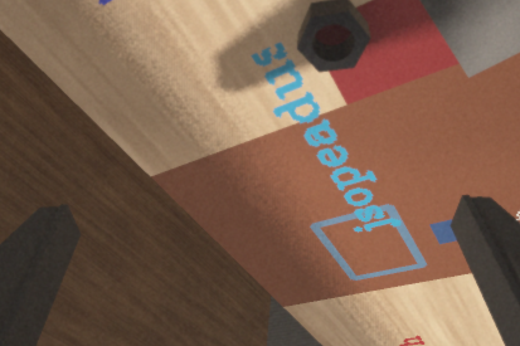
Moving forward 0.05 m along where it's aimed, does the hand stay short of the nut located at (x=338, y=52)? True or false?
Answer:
false
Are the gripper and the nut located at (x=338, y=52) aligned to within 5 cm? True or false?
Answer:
true
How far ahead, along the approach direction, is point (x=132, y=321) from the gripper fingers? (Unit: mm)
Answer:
About 110 mm, forward only.
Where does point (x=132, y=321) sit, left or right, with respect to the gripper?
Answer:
left
